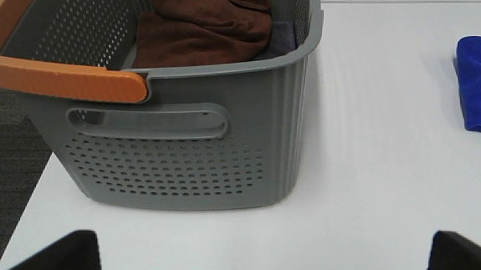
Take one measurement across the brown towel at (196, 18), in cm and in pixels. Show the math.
True size ~ 18.5 cm
Edges: (140, 18), (271, 18)
Apparent size = 271 - 140 = 131 px
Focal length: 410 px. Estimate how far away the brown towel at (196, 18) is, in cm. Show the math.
Distance from the camera = focal length * true size / apparent size = 410 * 18.5 / 131 = 57.9 cm
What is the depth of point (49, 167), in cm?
47.4
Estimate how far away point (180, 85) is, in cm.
27.8
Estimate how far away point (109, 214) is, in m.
0.427
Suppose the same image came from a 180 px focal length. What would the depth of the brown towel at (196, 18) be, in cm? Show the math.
Distance from the camera = focal length * true size / apparent size = 180 * 18.5 / 131 = 25.4 cm
